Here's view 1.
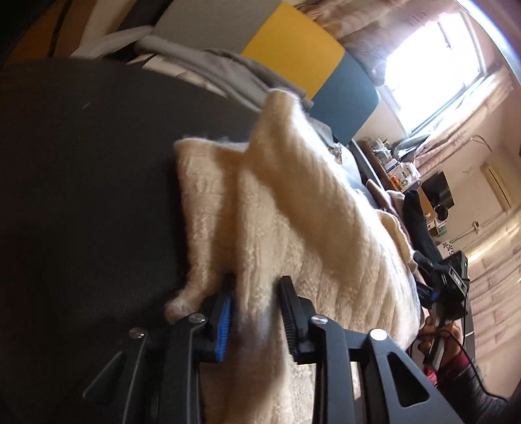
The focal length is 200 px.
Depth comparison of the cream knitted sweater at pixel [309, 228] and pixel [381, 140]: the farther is pixel [381, 140].
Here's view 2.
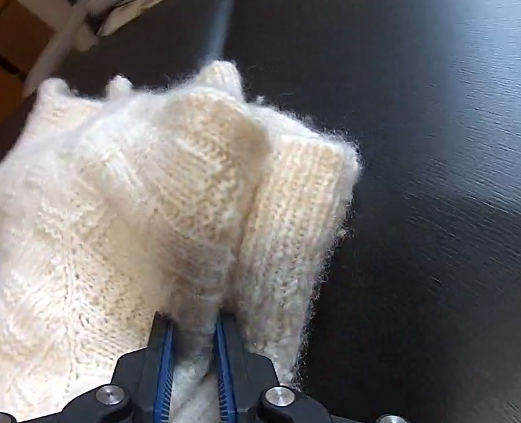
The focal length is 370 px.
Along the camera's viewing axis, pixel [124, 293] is 12.9 centimeters out.
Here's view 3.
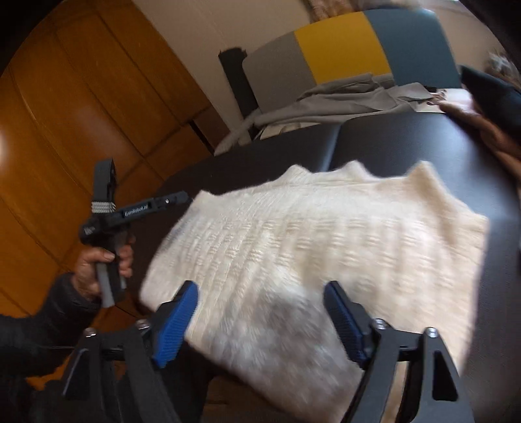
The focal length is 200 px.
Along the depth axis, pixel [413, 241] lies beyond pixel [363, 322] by 6.5 centimeters.
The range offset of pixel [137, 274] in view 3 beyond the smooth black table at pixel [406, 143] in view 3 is 18.1 centimeters.
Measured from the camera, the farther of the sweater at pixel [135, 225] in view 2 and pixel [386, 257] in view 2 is pixel [386, 257] in view 2.
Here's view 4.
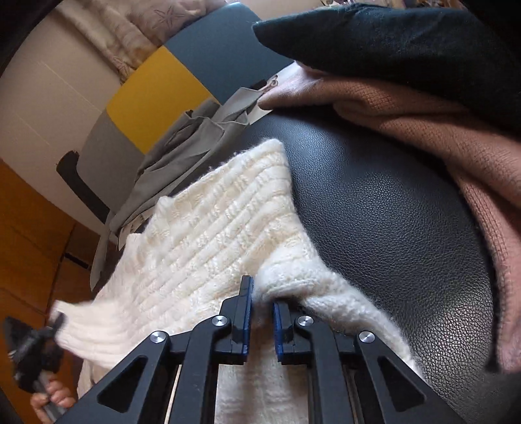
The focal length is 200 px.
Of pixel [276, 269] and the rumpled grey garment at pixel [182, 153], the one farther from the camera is the rumpled grey garment at pixel [182, 153].
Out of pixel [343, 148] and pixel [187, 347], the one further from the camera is pixel [343, 148].
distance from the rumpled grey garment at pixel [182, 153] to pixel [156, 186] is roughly 14.7 centimeters
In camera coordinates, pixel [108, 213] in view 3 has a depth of 23.1 centimeters.
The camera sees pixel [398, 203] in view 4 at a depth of 10.9 centimeters.
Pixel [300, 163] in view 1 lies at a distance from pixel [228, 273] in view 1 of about 8.8 centimeters.
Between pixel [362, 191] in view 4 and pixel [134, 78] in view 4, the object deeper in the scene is pixel [134, 78] in view 4.
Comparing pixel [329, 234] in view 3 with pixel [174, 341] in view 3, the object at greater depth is pixel [329, 234] in view 3.
